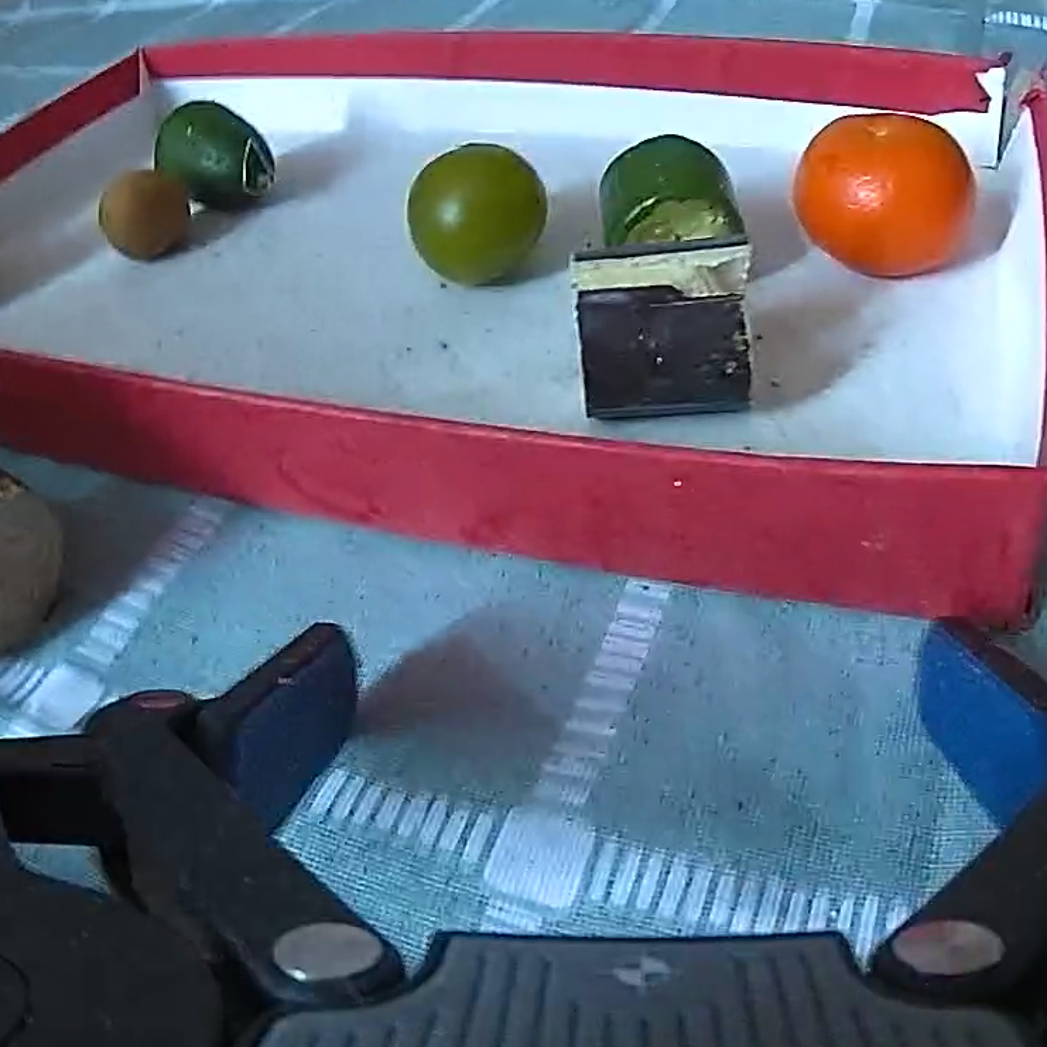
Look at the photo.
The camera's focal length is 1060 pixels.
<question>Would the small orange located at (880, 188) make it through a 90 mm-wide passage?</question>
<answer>yes</answer>
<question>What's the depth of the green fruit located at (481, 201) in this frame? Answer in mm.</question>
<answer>249 mm</answer>
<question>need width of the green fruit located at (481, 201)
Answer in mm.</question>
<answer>34 mm</answer>
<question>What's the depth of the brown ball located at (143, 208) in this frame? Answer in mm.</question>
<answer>272 mm</answer>
